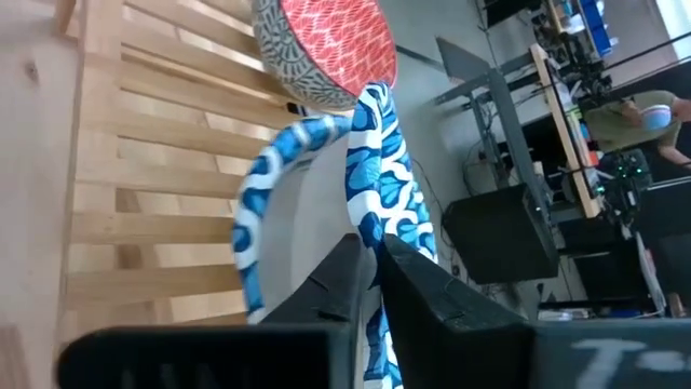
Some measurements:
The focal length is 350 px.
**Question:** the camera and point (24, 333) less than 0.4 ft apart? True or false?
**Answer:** False.

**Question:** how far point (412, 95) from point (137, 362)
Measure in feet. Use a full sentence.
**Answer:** Going straight from point (412, 95) to point (137, 362) covers 8.8 ft.

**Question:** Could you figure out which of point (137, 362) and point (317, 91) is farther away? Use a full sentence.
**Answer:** As for point (137, 362) and point (317, 91), the farther away is point (317, 91).

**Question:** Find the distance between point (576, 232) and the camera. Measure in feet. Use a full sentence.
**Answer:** The range from the camera to point (576, 232) is 9.2 ft.

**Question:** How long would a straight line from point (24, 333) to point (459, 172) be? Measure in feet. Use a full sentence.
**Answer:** Point (24, 333) and point (459, 172) sit about 9.2 ft from each other.

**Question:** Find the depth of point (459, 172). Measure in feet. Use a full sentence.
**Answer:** Looking through the camera, point (459, 172) is about 9.2 ft away.

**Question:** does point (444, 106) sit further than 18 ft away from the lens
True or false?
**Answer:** False.

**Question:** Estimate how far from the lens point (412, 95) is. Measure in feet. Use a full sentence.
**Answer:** The camera is separated from point (412, 95) by 8.4 ft.

